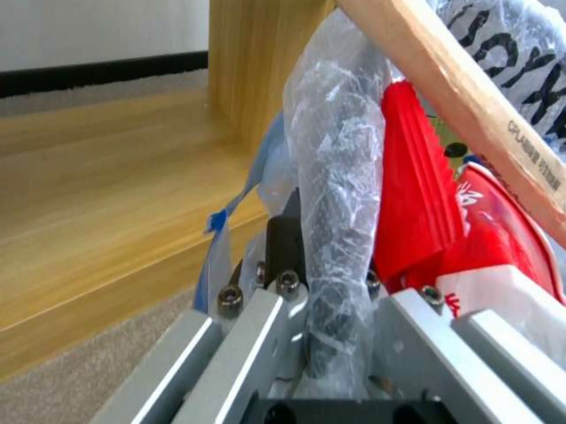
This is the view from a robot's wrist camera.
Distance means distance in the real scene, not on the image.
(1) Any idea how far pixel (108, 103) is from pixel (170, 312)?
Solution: About 41.6 centimeters.
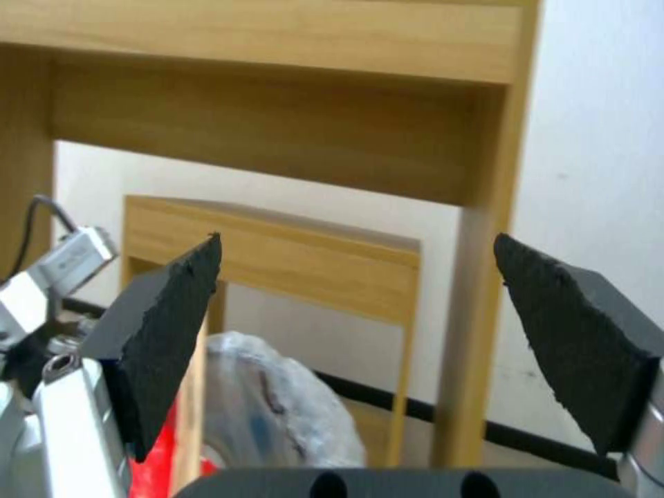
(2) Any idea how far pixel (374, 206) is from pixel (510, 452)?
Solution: About 75.5 centimeters.
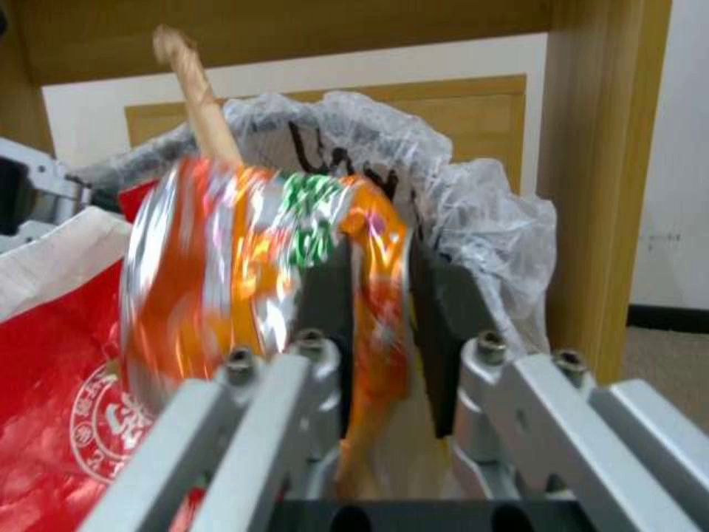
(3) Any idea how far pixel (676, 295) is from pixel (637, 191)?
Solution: About 85.1 centimeters.
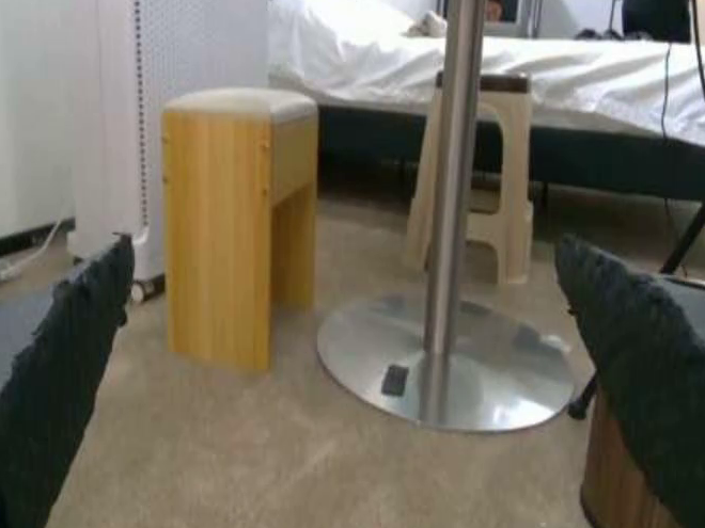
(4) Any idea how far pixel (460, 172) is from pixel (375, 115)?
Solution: About 124.4 centimeters.
